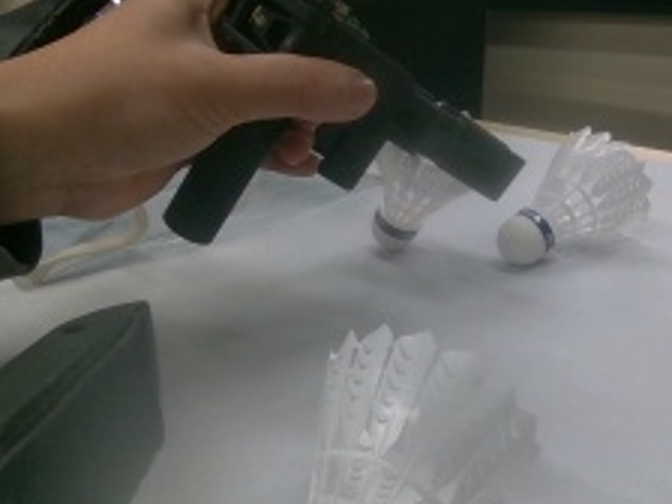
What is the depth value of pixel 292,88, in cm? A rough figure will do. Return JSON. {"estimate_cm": 23}
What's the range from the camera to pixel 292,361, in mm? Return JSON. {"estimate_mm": 268}
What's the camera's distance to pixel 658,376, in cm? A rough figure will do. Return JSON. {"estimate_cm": 23}
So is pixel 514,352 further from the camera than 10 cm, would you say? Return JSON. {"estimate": true}
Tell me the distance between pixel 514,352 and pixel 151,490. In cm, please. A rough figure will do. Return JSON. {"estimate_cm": 14}
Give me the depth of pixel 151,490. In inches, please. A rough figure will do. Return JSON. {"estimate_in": 8}
